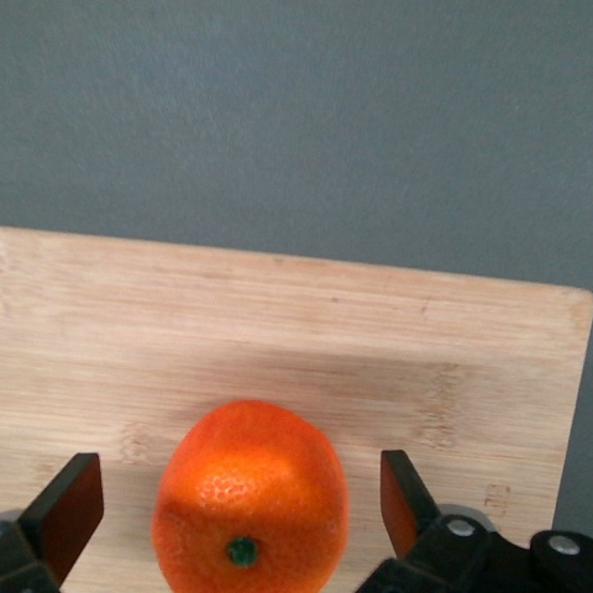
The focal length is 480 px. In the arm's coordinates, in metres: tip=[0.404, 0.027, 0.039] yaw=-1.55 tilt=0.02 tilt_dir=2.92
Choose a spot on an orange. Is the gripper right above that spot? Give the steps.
Orange: at (251, 513)
Where the gripper would land: (243, 482)
Error right in the picture ≈ 0.004 m
Error up in the picture ≈ 0.002 m
Picture right, in the arm's axes = (cos(yaw), sin(yaw)) = (cos(-1.55), sin(-1.55)) = (0.021, -1.000)
Picture up, in the arm's axes = (-sin(yaw), cos(yaw)) = (1.000, 0.021)
Move = error right · picture right + error up · picture up = 0.004 · (0.021, -1.000) + 0.002 · (1.000, 0.021) = (0.002, -0.004) m
New position = tip + move = (0.404, 0.027) + (0.002, -0.004) = (0.406, 0.023) m
Length of the move = √(0.002² + (-0.004)²) = 0.004 m
Lined up (within 0.02 m)? 0.004 < 0.02, so yes
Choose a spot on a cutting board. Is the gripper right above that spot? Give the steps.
Cutting board: at (31, 349)
Where the gripper would land: (243, 482)
Error right in the picture ≈ -0.087 m
Error up in the picture ≈ 0.042 m
Picture right, in the arm's axes = (cos(yaw), sin(yaw)) = (cos(-1.55), sin(-1.55)) = (0.021, -1.000)
Picture up, in the arm's axes = (-sin(yaw), cos(yaw)) = (1.000, 0.021)
Move = error right · picture right + error up · picture up = -0.087 · (0.021, -1.000) + 0.042 · (1.000, 0.021) = (0.040, 0.088) m
New position = tip + move = (0.404, 0.027) + (0.040, 0.088) = (0.444, 0.115) m
Length of the move = √(0.040² + 0.088²) = 0.097 m
Lined up (within 0.02 m)? 0.097 ≥ 0.02, so no
